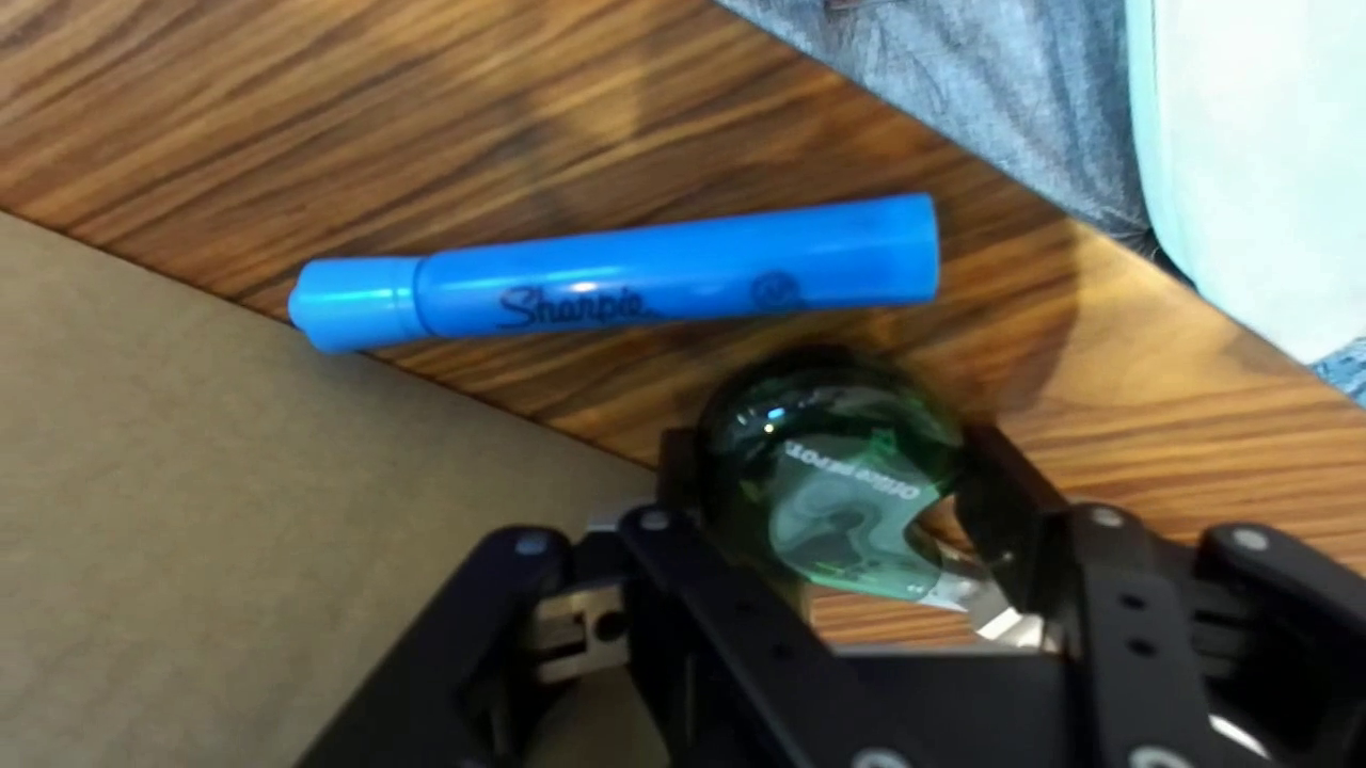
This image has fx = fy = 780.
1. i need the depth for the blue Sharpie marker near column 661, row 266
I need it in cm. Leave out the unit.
13.5
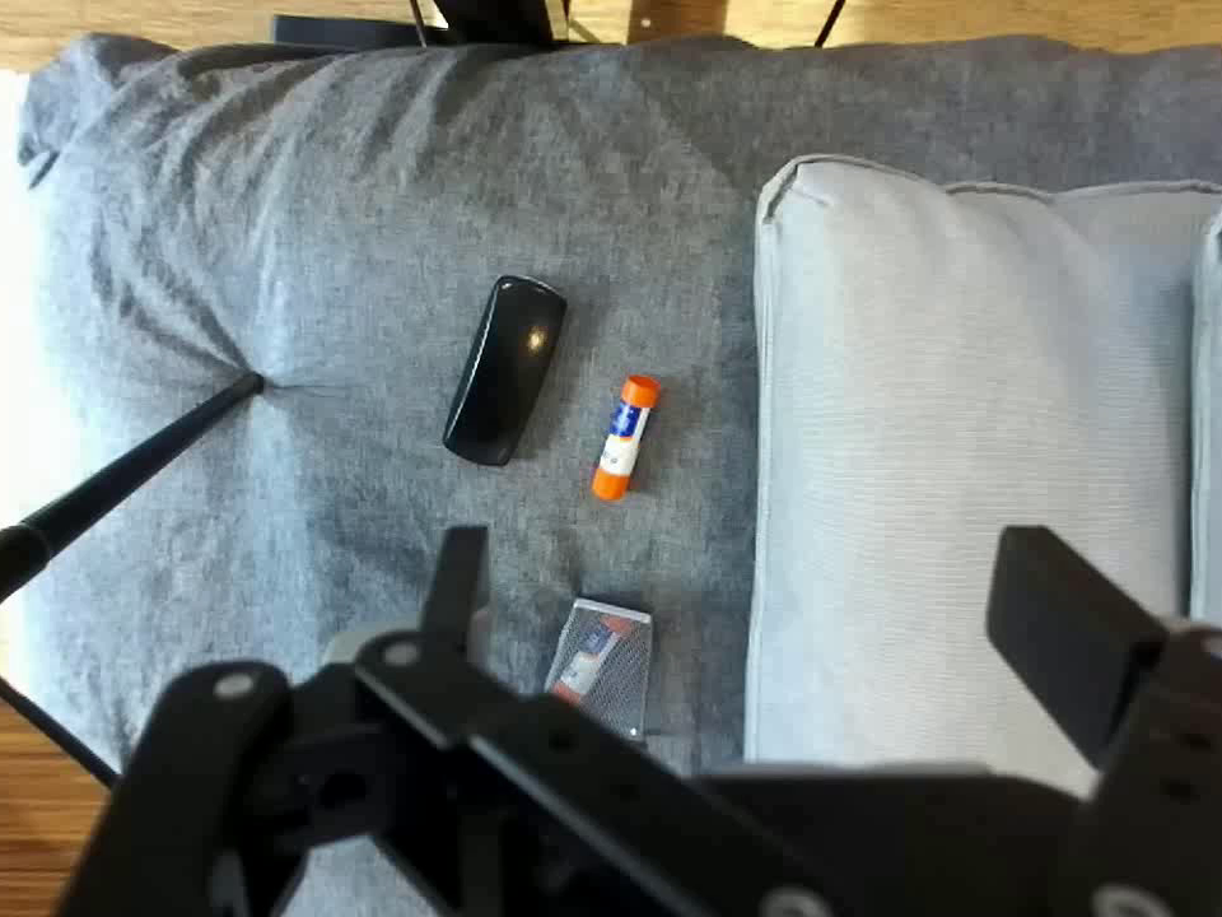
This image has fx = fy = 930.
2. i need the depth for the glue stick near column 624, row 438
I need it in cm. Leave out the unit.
75.2
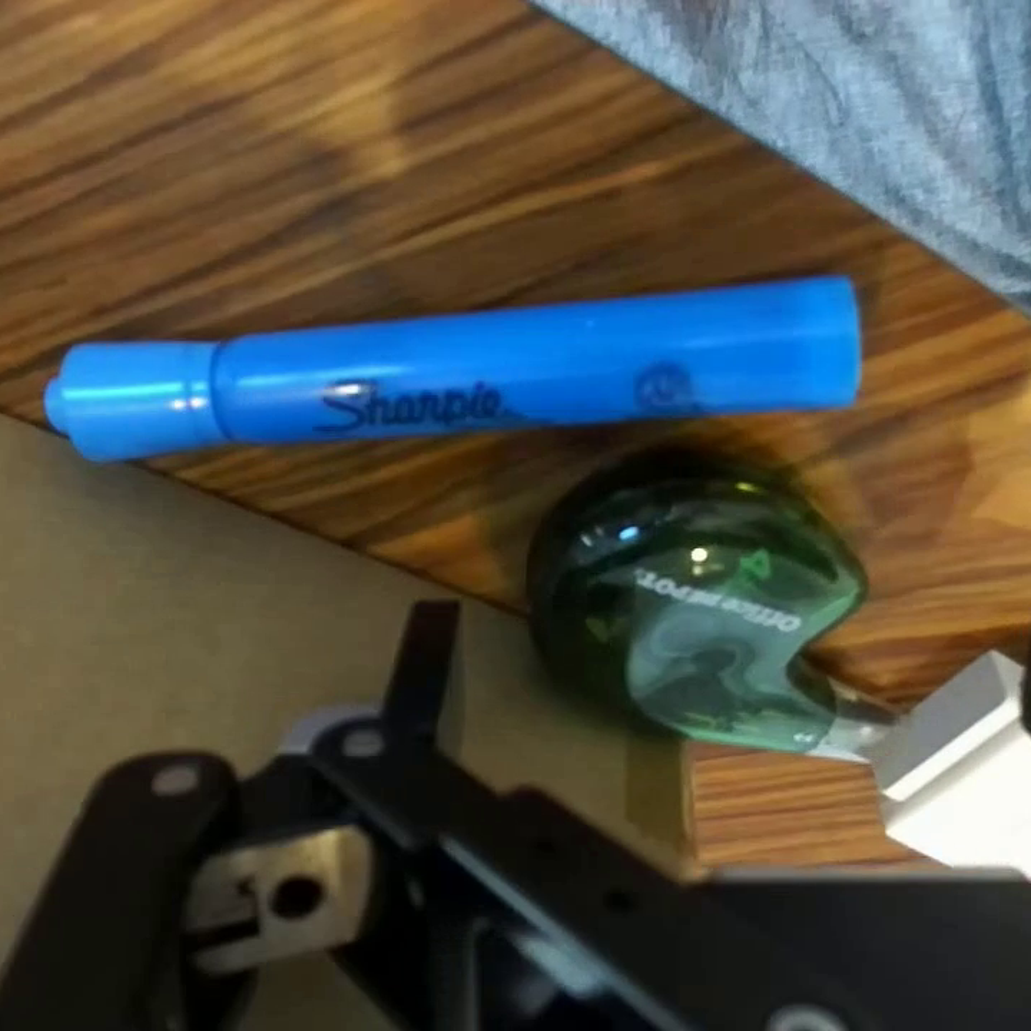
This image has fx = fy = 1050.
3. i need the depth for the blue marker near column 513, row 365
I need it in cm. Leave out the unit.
14.8
